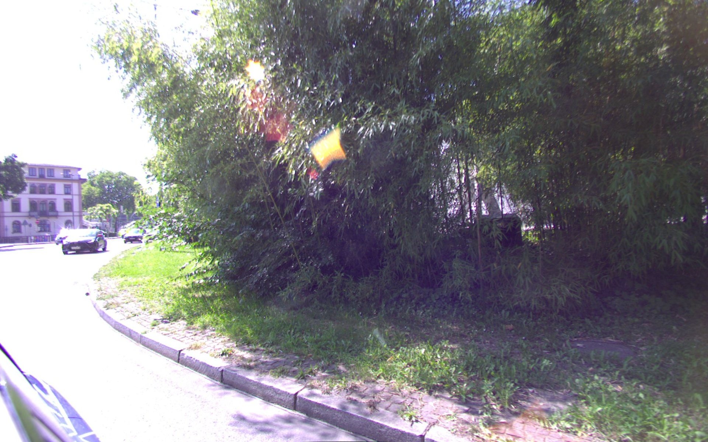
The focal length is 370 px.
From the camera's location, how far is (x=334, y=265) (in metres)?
5.63

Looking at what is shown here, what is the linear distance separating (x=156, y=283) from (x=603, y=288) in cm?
831

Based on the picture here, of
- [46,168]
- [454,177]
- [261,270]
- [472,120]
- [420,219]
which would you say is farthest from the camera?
[46,168]

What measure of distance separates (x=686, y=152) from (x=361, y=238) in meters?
4.87

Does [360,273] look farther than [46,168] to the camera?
No

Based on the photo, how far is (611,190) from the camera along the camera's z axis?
4.53 meters

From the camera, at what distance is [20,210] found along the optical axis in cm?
7653

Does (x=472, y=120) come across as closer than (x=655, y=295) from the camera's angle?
Yes

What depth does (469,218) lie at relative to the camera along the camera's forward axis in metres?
4.67

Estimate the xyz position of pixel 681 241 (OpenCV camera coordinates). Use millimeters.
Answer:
(3543, 227, 3912)

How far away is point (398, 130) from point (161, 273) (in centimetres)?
845

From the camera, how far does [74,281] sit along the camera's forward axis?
10617 millimetres

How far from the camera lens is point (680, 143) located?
5.11m

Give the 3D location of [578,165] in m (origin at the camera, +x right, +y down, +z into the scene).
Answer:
(2.92, -0.67, 4.66)

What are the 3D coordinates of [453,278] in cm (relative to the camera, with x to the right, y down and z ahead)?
(178, 97, 625)

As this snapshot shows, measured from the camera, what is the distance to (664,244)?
4123mm

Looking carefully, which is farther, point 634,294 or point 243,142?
point 243,142

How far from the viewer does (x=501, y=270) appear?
478 cm

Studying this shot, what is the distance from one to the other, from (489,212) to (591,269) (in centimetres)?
142

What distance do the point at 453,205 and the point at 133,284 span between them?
7272 millimetres

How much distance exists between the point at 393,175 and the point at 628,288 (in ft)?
10.8

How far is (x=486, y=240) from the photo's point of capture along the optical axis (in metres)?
4.63

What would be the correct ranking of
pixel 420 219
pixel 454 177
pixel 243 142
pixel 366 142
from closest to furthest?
pixel 366 142 < pixel 454 177 < pixel 420 219 < pixel 243 142
